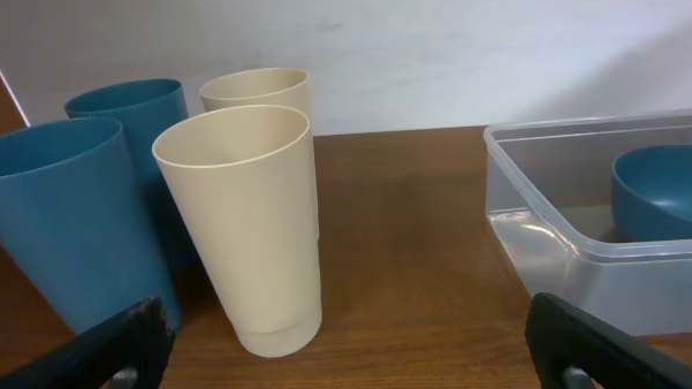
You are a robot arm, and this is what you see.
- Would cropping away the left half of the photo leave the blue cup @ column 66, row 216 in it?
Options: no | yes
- no
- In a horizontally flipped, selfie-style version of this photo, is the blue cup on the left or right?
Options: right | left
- right
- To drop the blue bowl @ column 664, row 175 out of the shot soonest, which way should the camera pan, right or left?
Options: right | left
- left
